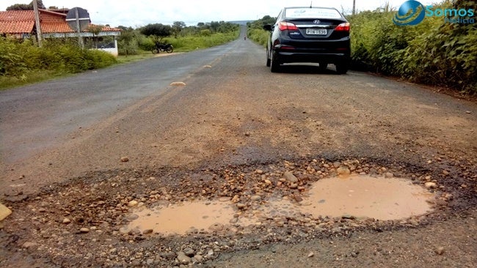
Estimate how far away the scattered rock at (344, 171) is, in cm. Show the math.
Edge pixels: (336, 170), (350, 171)
Physical size ≈ 11.2 cm
Size in the image = √((350 − 336)² + (171 − 170)²) = 14 px
Focal length ≈ 390 px
Distance = focal length × physical size ÷ size in the image = 390 × 11.2 ÷ 14 = 312.0 cm
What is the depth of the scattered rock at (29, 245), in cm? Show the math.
Edge pixels: (22, 245), (37, 244)
Physical size ≈ 8.0 cm
Size in the image = √((37 − 22)² + (245 − 244)²) = 15 px
Distance = focal length × physical size ÷ size in the image = 390 × 8.0 ÷ 15 = 208.0 cm
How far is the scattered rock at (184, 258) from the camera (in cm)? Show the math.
Edge pixels: (177, 252), (190, 263)
Physical size ≈ 8.2 cm
Size in the image = √((190 − 177)² + (263 − 252)²) = 17 px
Distance = focal length × physical size ÷ size in the image = 390 × 8.2 ÷ 17 = 188.1 cm
